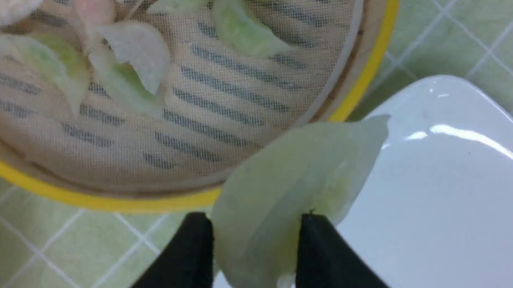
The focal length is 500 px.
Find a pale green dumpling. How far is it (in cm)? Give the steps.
Pixel: (246, 35)
Edges: (226, 44), (256, 16)
Apparent span = √((256 - 226)² + (44 - 16)²) = 41 px
Actual span ≈ 2.1 cm
Depth = focal length × actual span / apparent span = 500 × 2.1 / 41 = 25.6 cm
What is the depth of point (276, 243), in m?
0.126
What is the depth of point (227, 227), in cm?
12.4
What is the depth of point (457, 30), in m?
0.329
